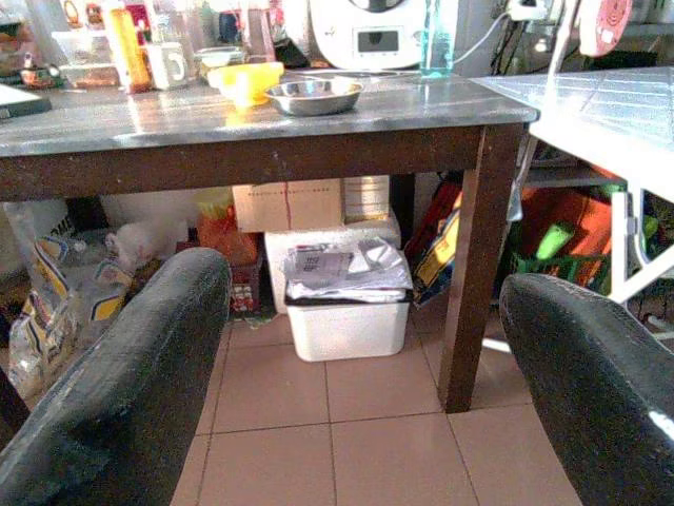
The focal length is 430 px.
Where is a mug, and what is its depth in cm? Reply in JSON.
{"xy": [166, 60], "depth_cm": 89.7}
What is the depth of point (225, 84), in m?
0.704
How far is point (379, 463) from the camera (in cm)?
94.7
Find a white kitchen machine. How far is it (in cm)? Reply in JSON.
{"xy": [361, 34], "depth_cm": 97.2}
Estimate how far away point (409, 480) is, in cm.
91.3
